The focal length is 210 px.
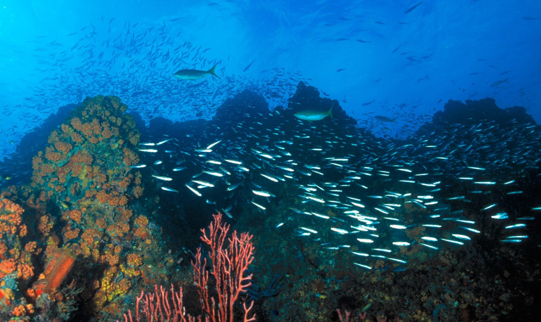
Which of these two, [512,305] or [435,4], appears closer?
[512,305]

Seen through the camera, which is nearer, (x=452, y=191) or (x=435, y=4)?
(x=452, y=191)

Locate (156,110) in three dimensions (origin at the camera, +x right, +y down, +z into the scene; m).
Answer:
(-10.45, -4.62, 19.11)

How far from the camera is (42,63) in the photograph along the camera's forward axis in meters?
33.9

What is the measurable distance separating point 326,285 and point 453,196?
6.40m

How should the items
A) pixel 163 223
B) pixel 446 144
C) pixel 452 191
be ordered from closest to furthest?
pixel 163 223
pixel 452 191
pixel 446 144

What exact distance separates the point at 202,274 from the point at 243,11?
30.8 metres

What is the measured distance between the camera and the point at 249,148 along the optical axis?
41.6ft

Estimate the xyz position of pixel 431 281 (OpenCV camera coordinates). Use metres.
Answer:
(4.15, 3.13, 5.70)

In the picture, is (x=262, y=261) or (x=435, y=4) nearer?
(x=262, y=261)

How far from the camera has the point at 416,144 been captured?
527 inches

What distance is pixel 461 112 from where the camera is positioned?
1989 centimetres

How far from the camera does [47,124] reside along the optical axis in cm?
1611

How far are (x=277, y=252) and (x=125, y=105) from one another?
8554 millimetres

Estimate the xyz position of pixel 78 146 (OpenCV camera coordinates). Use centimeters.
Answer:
(-675, -51, 723)

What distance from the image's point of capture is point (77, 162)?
6.82 meters

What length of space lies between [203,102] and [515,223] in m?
19.6

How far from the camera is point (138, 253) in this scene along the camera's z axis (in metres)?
6.14

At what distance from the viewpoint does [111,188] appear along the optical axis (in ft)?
22.2

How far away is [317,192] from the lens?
9.01m

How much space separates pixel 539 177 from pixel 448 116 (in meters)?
14.0

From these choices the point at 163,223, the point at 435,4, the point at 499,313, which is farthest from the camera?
the point at 435,4

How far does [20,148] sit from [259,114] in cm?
1794
